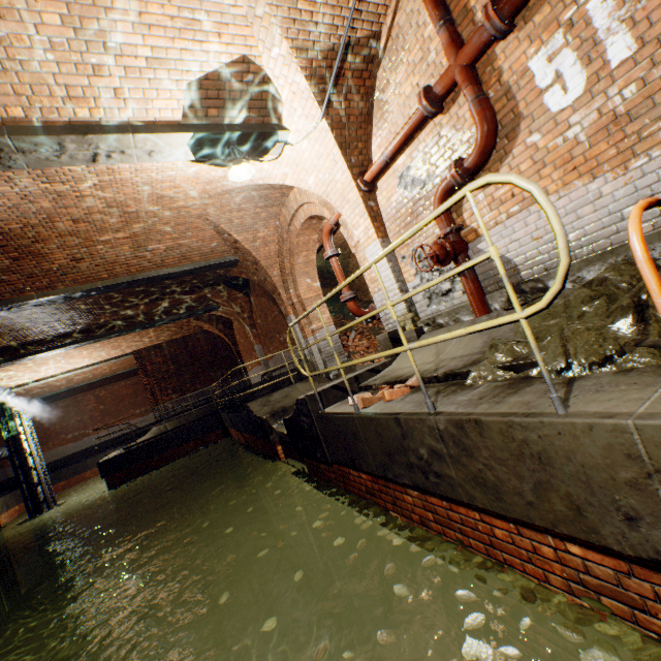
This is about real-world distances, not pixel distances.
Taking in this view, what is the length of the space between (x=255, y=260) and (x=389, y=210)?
516 centimetres

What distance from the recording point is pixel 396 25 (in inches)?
173

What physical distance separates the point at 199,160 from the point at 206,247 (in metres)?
3.59

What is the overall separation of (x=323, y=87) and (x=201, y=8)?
1721 mm

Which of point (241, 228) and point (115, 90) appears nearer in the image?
point (115, 90)

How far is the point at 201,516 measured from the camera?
47.6 ft

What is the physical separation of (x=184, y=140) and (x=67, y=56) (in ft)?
4.68

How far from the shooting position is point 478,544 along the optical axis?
2.61 m

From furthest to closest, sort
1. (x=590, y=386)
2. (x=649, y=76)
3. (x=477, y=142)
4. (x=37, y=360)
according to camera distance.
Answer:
(x=37, y=360) → (x=477, y=142) → (x=649, y=76) → (x=590, y=386)

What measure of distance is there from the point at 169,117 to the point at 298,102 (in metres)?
1.81

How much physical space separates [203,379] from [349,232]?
14.3m

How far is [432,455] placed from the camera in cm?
267

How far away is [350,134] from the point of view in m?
5.29

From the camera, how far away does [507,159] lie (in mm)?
3709

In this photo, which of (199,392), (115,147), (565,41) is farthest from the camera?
(199,392)

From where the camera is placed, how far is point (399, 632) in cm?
462

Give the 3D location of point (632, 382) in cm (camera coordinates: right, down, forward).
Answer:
(162, 28, 178)

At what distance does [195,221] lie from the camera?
7773 millimetres

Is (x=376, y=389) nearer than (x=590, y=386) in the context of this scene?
No

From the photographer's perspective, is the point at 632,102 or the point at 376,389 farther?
the point at 376,389

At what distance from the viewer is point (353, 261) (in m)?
14.5

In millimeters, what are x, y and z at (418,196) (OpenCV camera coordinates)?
(1311, -1985, 4906)

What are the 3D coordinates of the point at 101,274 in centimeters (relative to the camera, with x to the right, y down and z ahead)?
(-553, -136, 798)
